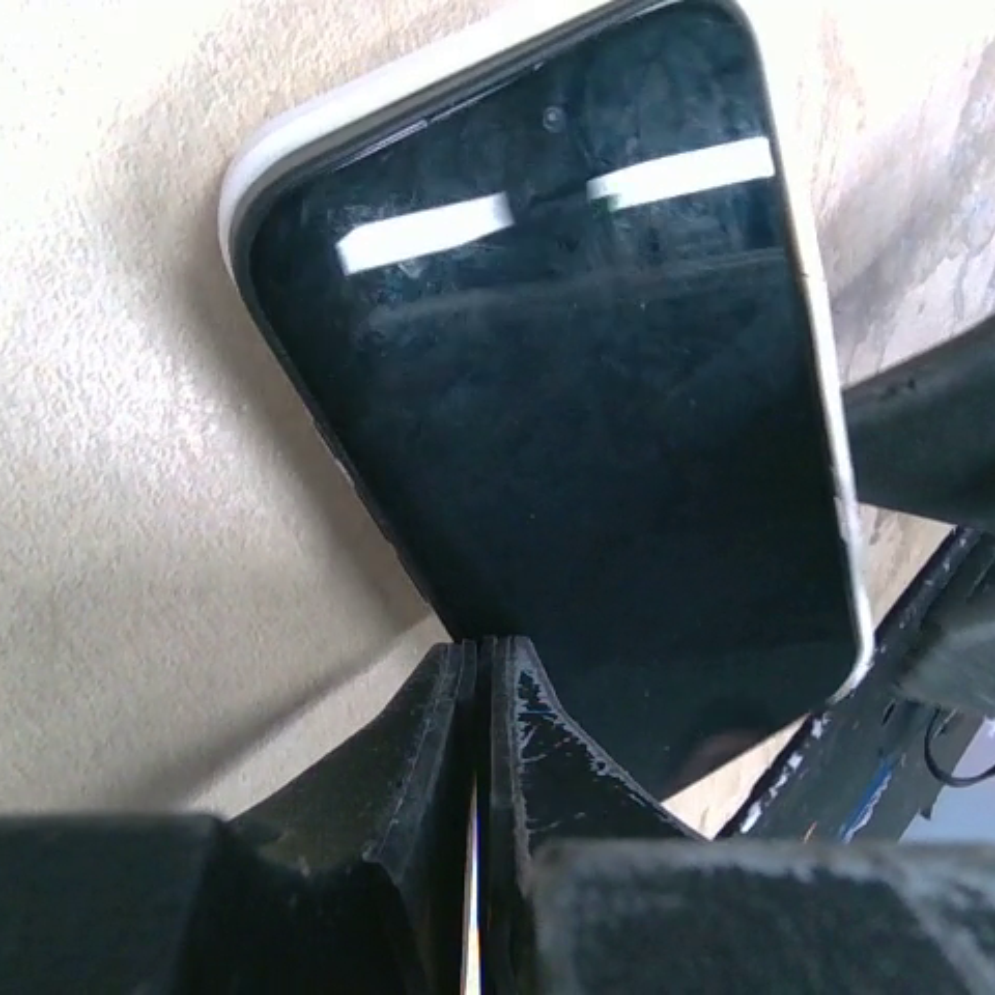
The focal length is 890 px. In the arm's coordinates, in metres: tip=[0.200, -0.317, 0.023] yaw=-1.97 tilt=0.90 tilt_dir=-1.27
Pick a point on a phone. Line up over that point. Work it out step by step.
Phone: at (527, 274)
Going straight down, the gripper lands at: (420, 624)
Offset right in the image: about -0.002 m
Offset up in the image: about 0.062 m
Image right, in the arm's axes = (cos(yaw), sin(yaw)) = (cos(-1.97), sin(-1.97)) = (-0.389, -0.921)
Image up, in the arm's axes = (-sin(yaw), cos(yaw)) = (0.921, -0.389)
Move = offset right * image right + offset up * image up = -0.002 * (-0.389, -0.921) + 0.062 * (0.921, -0.389) = (0.058, -0.022) m
Target = tip + move = (0.200, -0.317) + (0.058, -0.022) = (0.258, -0.339) m
Distance to move = sqrt(0.058^2 + (-0.022)^2) = 0.062 m
Lined up before moving (within 0.02 m)? 0.062 >= 0.02, so no
